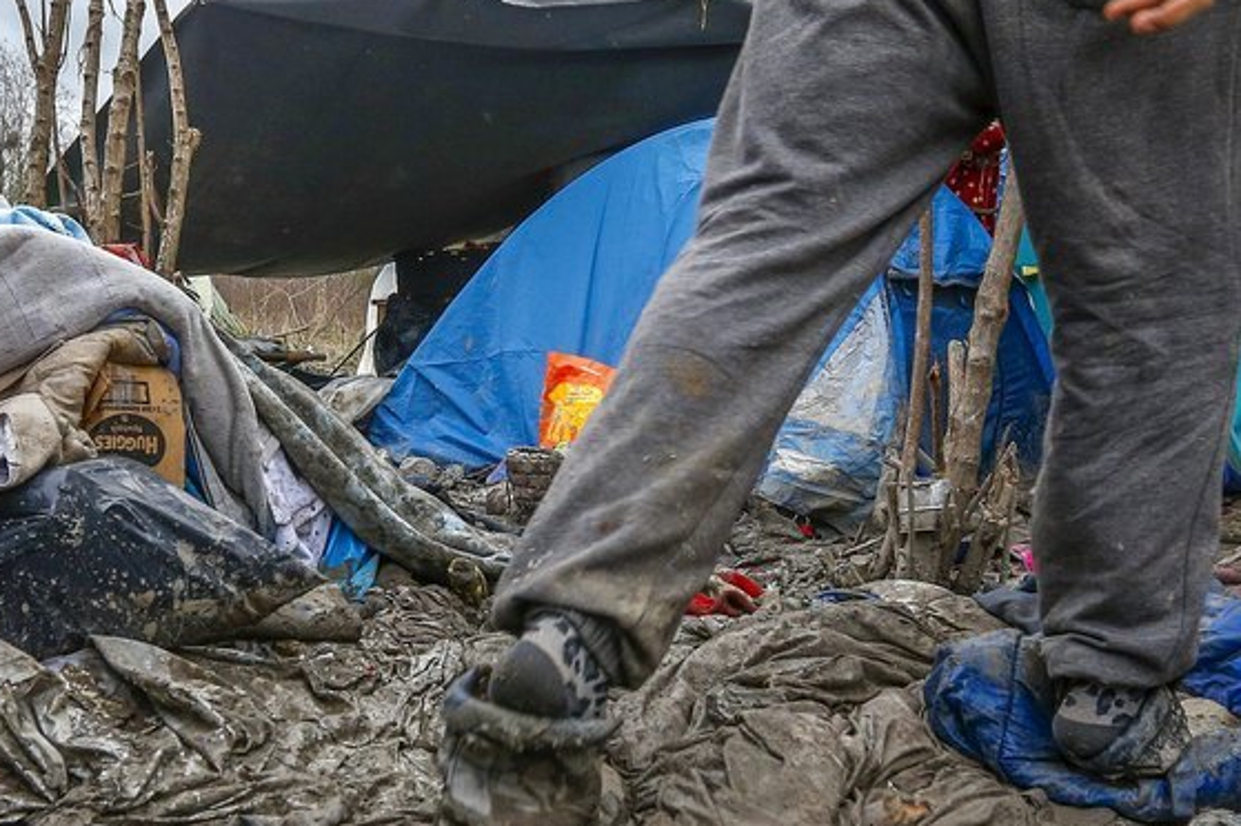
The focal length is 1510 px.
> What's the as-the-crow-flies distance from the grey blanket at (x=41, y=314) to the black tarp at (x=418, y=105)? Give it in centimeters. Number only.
270.0
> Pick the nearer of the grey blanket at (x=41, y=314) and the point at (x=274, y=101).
grey blanket at (x=41, y=314)
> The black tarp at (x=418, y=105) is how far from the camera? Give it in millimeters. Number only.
4508
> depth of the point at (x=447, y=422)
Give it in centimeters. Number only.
390.4
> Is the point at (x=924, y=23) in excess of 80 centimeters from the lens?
Yes.
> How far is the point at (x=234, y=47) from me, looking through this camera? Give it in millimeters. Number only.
4389
